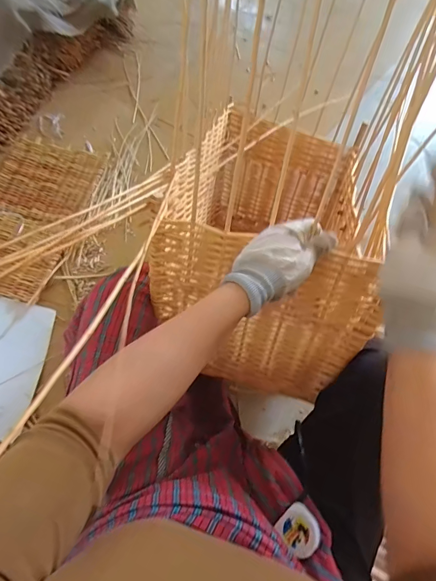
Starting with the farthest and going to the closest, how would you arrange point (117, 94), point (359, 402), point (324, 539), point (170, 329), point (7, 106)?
point (117, 94)
point (7, 106)
point (359, 402)
point (324, 539)
point (170, 329)

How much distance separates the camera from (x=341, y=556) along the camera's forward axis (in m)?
0.433

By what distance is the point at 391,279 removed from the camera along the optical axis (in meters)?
0.324

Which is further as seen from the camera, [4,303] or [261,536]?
[4,303]

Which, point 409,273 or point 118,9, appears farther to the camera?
point 118,9

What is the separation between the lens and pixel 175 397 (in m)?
0.363

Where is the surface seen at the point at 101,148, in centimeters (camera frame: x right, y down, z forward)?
(-38.7, -47.0, 114.7)

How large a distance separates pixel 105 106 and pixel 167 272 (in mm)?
970

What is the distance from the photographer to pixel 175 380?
356 millimetres

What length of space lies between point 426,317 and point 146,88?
49.29 inches

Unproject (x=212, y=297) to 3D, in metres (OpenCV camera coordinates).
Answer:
(-0.006, 0.008, 0.376)

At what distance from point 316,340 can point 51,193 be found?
38.15 inches

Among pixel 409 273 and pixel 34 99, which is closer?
pixel 409 273

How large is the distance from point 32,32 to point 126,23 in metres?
0.328

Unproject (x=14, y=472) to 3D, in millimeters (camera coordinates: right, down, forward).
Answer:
(-154, 137, 260)

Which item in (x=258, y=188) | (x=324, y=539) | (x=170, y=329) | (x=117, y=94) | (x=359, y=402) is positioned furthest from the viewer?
(x=117, y=94)

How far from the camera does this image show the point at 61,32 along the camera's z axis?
1109 millimetres

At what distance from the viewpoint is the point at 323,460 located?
47.9 cm

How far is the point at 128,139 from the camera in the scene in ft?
3.863

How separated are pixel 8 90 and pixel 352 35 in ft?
3.269

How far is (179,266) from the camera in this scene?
1.724ft

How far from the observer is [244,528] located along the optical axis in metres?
0.403

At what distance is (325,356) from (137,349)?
34.7 centimetres
